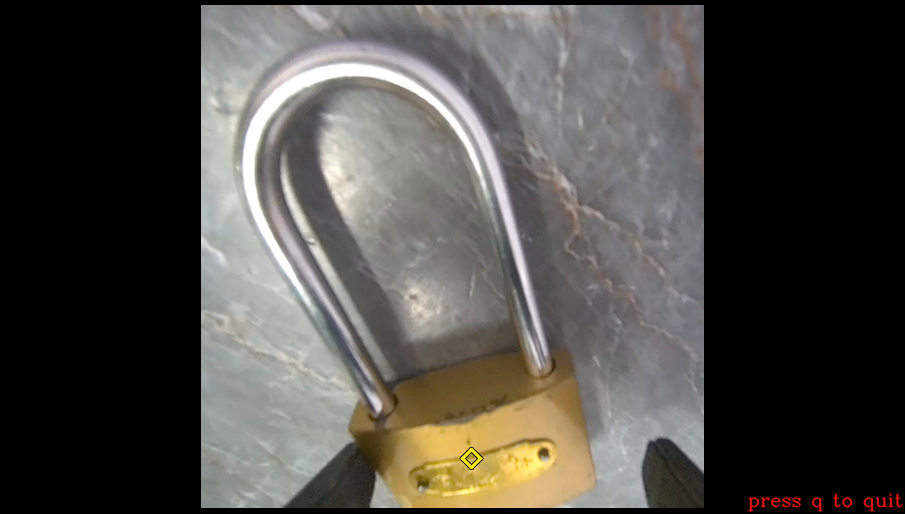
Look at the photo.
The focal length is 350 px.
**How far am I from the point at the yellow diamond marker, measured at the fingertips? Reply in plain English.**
It measures 0.5 inches.

